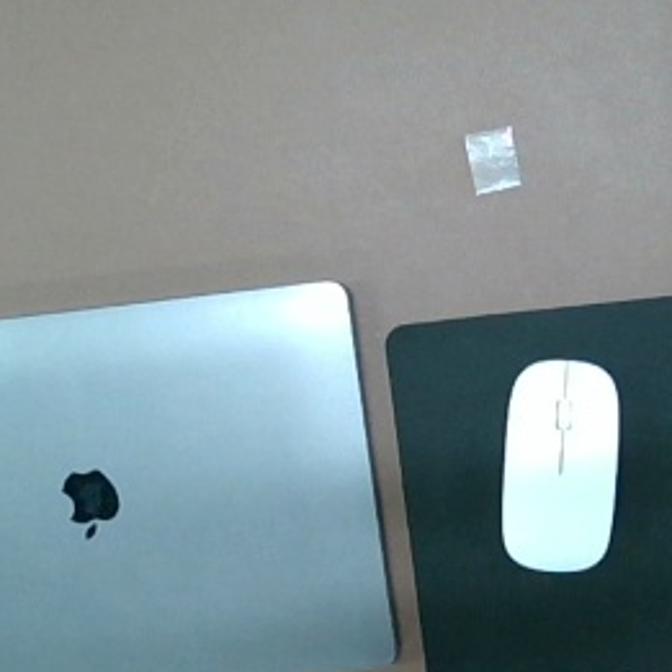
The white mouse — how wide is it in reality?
I'd say 5.8 cm.

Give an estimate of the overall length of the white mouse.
Estimated 11.3 cm.

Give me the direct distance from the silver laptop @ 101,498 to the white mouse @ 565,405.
Just about 25.7 cm.

